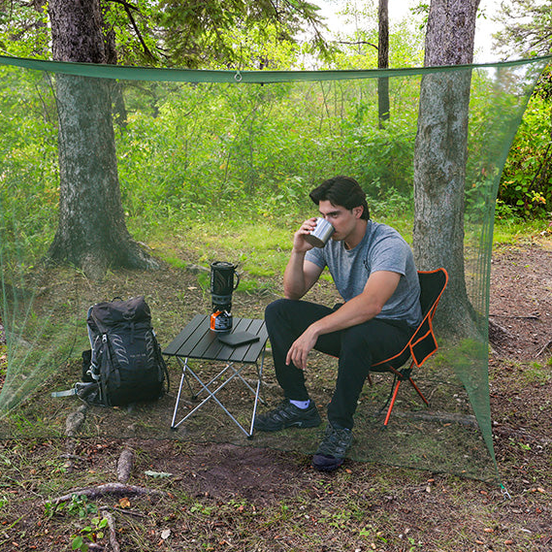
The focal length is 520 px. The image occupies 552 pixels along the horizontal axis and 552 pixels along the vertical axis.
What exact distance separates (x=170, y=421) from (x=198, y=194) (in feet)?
4.34

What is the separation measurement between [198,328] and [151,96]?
4.43 feet

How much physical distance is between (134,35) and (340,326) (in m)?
7.41

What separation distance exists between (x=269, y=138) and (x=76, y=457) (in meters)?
1.99

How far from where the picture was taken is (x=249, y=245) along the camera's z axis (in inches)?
125

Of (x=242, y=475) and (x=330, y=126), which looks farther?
(x=330, y=126)

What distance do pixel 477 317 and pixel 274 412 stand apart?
116 centimetres

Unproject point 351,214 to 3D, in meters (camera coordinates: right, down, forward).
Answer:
(0.37, -0.30, 2.56)

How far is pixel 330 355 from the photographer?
279 cm

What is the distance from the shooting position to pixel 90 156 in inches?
119

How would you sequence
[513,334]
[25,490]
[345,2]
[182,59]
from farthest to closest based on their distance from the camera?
[345,2] → [182,59] → [513,334] → [25,490]

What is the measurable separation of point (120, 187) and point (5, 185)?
24.1 inches

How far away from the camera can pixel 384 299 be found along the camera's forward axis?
2.45 meters

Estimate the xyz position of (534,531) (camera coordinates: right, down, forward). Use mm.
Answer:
(1071, 1058, 2144)

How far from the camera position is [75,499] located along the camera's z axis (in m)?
2.23

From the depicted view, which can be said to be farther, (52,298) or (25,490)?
(52,298)

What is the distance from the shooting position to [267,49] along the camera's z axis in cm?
1412

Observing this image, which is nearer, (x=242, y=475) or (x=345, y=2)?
(x=242, y=475)

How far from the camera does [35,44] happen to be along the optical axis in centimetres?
850

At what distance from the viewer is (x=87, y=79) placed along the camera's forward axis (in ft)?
9.21

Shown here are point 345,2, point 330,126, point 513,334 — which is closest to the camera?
point 330,126

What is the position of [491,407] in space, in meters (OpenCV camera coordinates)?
(1.29, 0.79, 3.11)

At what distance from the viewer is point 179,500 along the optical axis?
7.53 feet
